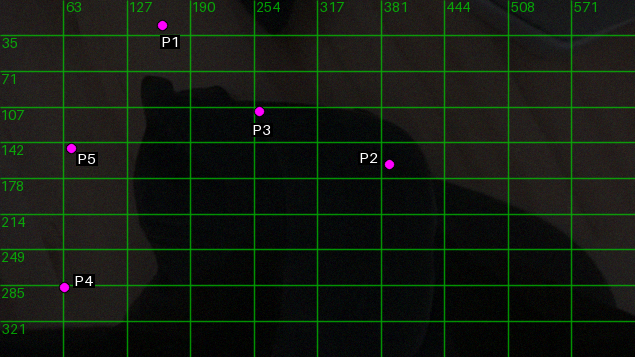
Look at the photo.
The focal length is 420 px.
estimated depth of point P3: 23.7 centimeters.
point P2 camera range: 21.7 centimeters.
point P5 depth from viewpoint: 31.2 centimeters.
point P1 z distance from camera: 30.3 centimeters.
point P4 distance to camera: 31.1 centimeters.
